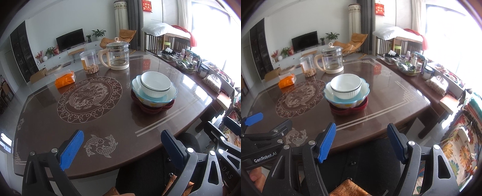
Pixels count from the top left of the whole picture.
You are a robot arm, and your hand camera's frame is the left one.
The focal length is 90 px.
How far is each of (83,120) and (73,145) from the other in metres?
0.275

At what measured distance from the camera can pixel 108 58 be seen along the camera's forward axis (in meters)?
0.546

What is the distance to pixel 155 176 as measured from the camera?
197 millimetres

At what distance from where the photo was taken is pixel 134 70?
571mm

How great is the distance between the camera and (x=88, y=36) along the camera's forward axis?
2069 millimetres

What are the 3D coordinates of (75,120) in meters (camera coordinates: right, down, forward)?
(-0.193, 0.068, 0.344)

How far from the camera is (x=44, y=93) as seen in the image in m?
0.503

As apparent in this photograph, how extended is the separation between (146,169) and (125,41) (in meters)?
2.288

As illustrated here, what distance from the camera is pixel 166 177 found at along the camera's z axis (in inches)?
7.28

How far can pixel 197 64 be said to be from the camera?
68.6 cm

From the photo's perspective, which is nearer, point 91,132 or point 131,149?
point 131,149

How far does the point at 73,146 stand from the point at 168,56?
1066 millimetres

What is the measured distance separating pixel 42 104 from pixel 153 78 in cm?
63.6

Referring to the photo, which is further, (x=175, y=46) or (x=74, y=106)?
(x=175, y=46)

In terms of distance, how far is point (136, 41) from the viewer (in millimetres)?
2126

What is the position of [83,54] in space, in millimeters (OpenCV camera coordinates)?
(-237, -305, 488)

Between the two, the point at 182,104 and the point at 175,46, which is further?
the point at 175,46
